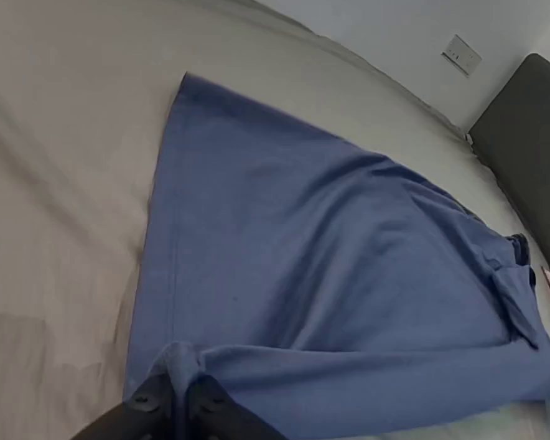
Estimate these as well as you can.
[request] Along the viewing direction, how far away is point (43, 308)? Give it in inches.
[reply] ~5.6 inches
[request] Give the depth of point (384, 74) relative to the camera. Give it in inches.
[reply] ~46.8 inches
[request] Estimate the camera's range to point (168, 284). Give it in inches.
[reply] ~7.5 inches
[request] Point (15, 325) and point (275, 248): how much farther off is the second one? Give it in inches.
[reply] ~4.7 inches
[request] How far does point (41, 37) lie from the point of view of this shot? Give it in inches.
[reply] ~11.7 inches
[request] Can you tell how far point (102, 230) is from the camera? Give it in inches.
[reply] ~7.6 inches
